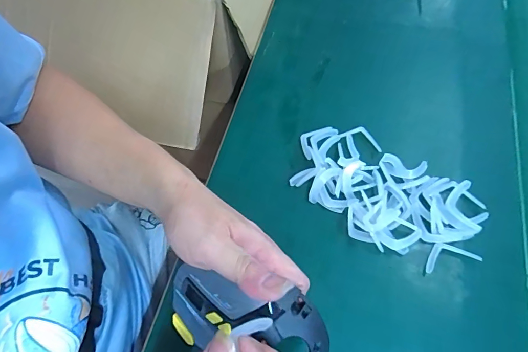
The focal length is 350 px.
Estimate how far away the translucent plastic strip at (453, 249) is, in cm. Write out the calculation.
Edges: (424, 272), (481, 257)
True span ≈ 5.3 cm
Span in the image = √((481 − 424)² + (272 − 257)²) = 59 px
Distance from the camera = focal length × true span / span in the image = 350 × 5.3 / 59 = 31.4 cm
